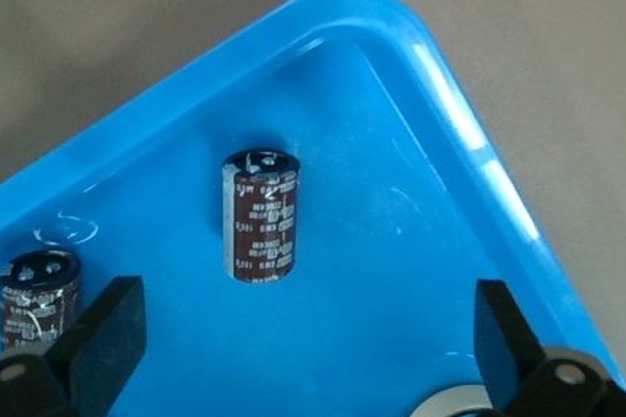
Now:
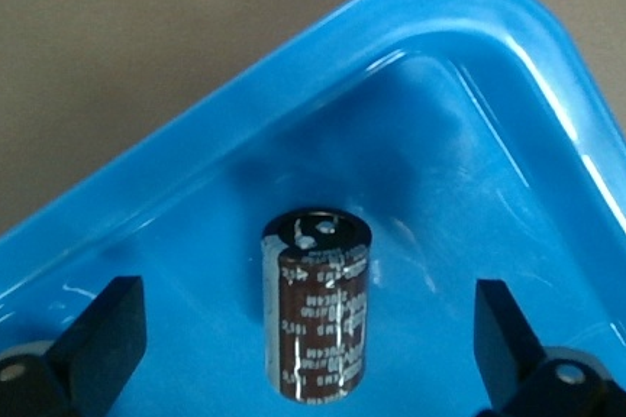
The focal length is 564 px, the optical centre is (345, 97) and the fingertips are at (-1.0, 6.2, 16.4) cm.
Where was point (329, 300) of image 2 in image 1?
[268, 207]
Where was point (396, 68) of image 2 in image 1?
[321, 50]
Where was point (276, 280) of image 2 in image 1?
[232, 193]
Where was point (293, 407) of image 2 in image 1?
[243, 286]
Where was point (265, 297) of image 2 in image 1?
[224, 206]
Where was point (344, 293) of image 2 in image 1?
[279, 202]
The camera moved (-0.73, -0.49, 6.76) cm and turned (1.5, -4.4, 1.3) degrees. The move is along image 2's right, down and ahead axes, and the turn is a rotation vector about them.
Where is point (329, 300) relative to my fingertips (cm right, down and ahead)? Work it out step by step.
Same point in image 1: (268, 207)
Lens distortion: small
Corrected for the turn = (268, 207) rotated by (-1.5, 4.4, -1.3) degrees = (314, 223)
Parallax in y = 223 − 300 = -77 px
Pixels from centre = 223 − 97 = 126 px
Depth = (focal length × move down − pixels from centre × move ahead) / parallax = (564 × (-0.49) − 126 × 6.76) / (-77) = (-276.36 − 851.76) / (-77) = -1128.12 / (-77) = 14.7 cm
Right of the camera = (x − centre x) × depth / focal length = (329 − 345) × 14.7 / 564 = -0.4 cm
Down from the camera = (y − centre y) × depth / focal length = (300 − 97) × 14.7 / 564 = 5.3 cm
From the fingertips = (right, down, depth) − fingertips = (-0.4, 5.3, 14.7) − (-1.0, 6.2, 16.4) = (0.6, -0.9, -1.7) cm
If I closed now, would that point be between the fingertips? maybe
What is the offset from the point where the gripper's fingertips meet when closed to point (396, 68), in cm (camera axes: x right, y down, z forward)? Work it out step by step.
Same point in image 1: (321, 50)
Lens distortion: small
Corrected for the turn = (321, 50) rotated by (-1.5, 4.4, -1.3) degrees = (363, 65)
Parallax in x = 363 − 396 = -33 px
Pixels from centre = 363 − 345 = 18 px
Depth = (focal length × move right − pixels from centre × move ahead) / parallax = (564 × (-0.73) − 18 × 6.76) / (-33) = (-411.72 − 121.68) / (-33) = -533.4 / (-33) = 16.2 cm
Right of the camera = (x − centre x) × depth / focal length = (396 − 345) × 16.2 / 564 = 1.5 cm
Down from the camera = (y − centre y) × depth / focal length = (68 − 97) × 16.2 / 564 = -0.8 cm
From the fingertips = (right, down, depth) − fingertips = (1.5, -0.8, 16.2) − (-1.0, 6.2, 16.4) = (2.5, -7.0, -0.2) cm
If I closed now, would that point be between the fingertips? no
